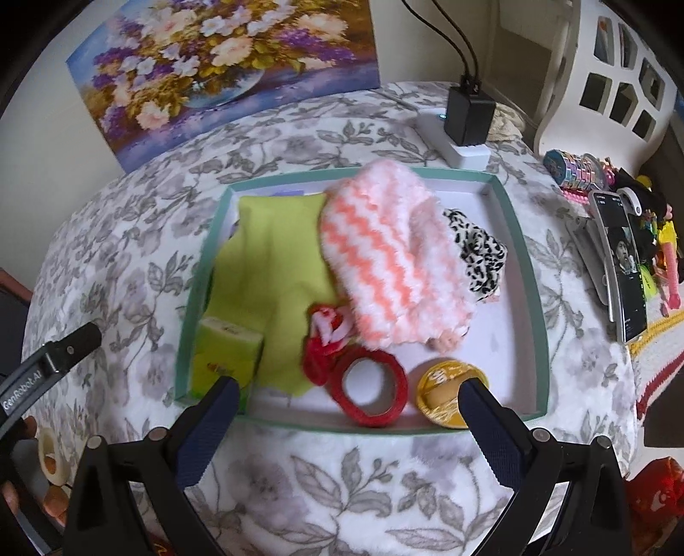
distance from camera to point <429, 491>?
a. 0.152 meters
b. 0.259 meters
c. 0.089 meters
a
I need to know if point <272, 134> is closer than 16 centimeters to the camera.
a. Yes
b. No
b
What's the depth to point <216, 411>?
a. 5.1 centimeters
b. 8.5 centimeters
b
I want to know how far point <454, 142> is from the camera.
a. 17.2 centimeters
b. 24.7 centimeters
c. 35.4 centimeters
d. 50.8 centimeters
b
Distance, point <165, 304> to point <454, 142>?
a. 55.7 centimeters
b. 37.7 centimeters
b
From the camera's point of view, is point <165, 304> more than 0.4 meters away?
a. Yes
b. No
b
